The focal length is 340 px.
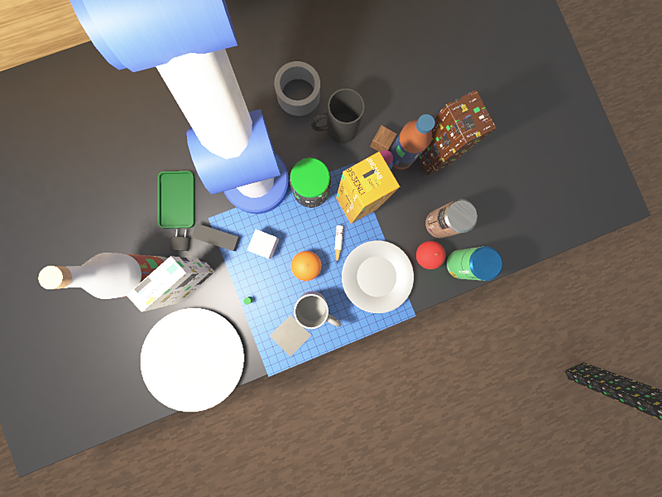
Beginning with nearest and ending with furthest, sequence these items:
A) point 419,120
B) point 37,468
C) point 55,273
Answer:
point 55,273, point 419,120, point 37,468

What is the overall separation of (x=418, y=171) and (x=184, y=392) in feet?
2.324

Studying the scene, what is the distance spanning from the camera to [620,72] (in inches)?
69.06

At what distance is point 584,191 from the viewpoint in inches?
30.93

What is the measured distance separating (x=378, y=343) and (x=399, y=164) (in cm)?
109.2

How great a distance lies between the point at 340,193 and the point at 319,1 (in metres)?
0.484

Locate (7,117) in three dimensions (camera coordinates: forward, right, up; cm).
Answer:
(74.2, -71.5, 29.0)

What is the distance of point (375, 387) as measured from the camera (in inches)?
63.27

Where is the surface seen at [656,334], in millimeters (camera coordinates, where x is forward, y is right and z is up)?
(1679, 1631, -429)

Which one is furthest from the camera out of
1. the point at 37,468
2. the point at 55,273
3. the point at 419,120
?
the point at 37,468

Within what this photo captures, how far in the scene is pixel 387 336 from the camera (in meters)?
1.624

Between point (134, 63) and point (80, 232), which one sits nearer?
point (134, 63)

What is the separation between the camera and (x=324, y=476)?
5.162 ft

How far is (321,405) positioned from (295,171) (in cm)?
129.9

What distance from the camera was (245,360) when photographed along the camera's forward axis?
731mm

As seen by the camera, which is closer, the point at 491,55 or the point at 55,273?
the point at 55,273

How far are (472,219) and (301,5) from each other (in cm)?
63.0

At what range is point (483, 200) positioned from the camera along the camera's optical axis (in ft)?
2.541

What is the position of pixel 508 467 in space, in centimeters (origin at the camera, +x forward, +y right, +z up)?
(161.0, 85.3, -105.1)

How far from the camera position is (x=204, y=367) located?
723 millimetres

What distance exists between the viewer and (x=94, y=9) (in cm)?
30.4

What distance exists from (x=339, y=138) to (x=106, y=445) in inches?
68.89

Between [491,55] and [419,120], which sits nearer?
[419,120]
